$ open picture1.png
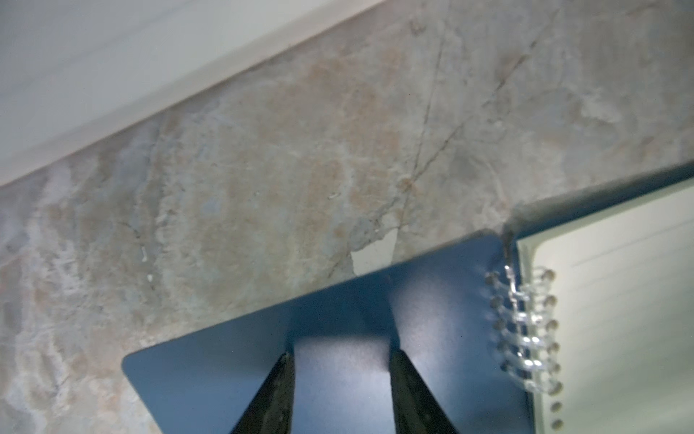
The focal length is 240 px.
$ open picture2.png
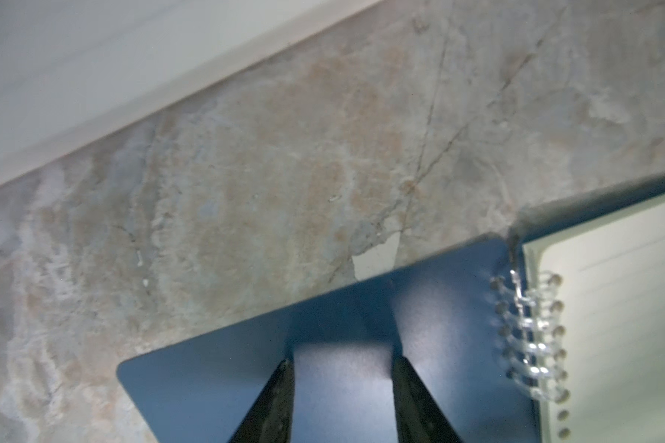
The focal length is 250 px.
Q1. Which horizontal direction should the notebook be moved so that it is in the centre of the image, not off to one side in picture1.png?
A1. Left

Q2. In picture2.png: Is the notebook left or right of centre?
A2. Right

